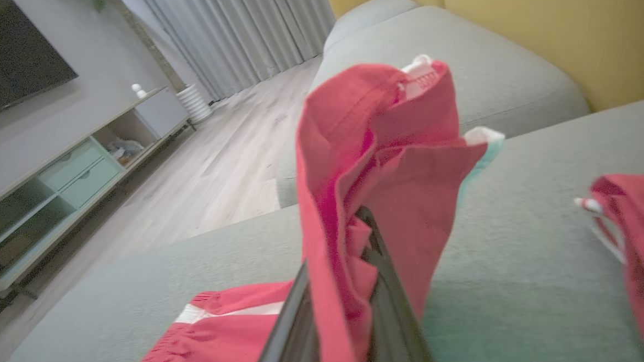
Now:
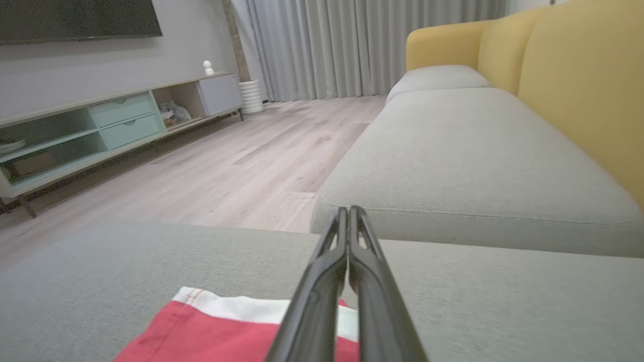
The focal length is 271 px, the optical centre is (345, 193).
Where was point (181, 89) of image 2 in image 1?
[121, 122]
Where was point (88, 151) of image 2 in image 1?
[58, 218]
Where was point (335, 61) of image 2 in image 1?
[263, 36]
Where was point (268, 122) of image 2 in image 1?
[220, 123]
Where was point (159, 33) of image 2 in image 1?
[74, 75]
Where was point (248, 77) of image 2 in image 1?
[183, 85]
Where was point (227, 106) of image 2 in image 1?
[174, 122]
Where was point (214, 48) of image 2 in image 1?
[136, 68]
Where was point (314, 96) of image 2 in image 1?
[257, 79]
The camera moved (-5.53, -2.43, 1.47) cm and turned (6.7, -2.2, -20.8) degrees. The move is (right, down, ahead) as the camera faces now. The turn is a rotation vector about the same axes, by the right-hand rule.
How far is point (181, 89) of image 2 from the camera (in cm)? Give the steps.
Same point in image 1: (121, 122)
Lens distortion: small
With the camera's turn undone = (121, 122) rotated by (-6.7, 2.2, 20.8) degrees = (177, 88)
Parallax in x = 177 - 181 = -4 px, too small to triangulate
Estimated depth ≈ 238.9 cm
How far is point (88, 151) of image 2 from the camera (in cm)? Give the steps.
Same point in image 1: (58, 218)
Lens distortion: too large to triangulate
Estimated depth ≈ 175.5 cm
